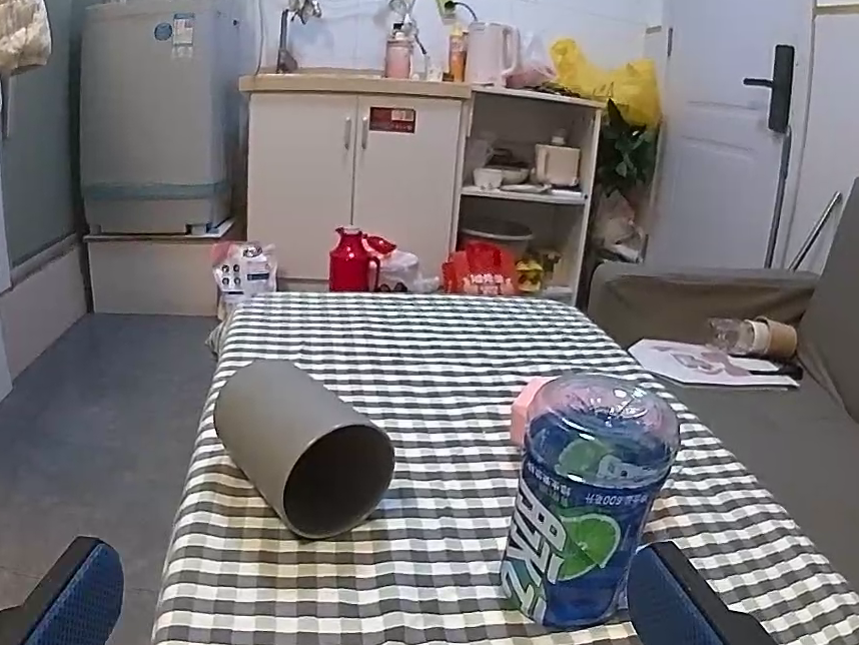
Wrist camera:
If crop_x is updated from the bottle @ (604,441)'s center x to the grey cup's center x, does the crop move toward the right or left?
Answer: Left.
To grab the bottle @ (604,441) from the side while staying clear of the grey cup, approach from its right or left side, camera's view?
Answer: Right.
